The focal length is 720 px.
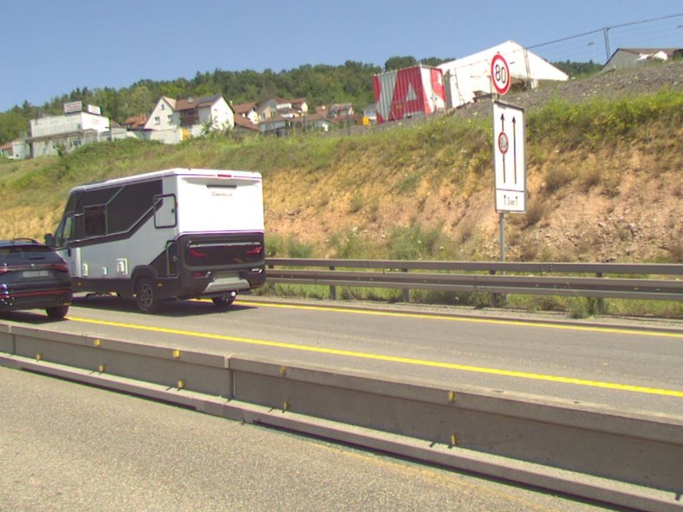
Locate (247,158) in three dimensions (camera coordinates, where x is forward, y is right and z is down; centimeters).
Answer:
(3303, -429, -432)

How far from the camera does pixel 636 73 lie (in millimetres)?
27962

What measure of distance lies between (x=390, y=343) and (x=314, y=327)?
2.39 meters

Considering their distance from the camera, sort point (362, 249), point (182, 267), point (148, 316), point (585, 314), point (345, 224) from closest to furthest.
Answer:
1. point (585, 314)
2. point (182, 267)
3. point (148, 316)
4. point (362, 249)
5. point (345, 224)

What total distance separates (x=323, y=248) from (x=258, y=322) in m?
9.73

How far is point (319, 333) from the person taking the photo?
36.1ft

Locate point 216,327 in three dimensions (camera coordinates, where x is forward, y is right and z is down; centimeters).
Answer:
(1208, -206, 115)

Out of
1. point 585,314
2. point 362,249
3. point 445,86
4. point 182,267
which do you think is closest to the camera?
point 585,314

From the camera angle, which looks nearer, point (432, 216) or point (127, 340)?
point (127, 340)

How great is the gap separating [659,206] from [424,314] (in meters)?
7.36

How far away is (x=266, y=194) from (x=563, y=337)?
21.6 ft

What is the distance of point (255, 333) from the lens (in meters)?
11.2

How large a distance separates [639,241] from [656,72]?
13.9 metres

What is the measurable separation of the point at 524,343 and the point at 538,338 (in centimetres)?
47

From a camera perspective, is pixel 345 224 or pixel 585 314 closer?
pixel 585 314

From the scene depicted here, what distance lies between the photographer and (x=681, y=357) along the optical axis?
820cm

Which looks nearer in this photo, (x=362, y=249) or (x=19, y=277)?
(x=19, y=277)

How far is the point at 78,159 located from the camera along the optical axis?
52.9 metres

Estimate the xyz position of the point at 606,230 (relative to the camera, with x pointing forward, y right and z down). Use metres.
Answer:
(16.79, 6.19, -0.59)

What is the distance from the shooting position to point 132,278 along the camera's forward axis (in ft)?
47.7

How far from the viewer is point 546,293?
12017 millimetres

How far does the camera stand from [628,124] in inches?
761

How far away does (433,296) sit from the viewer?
46.9 feet
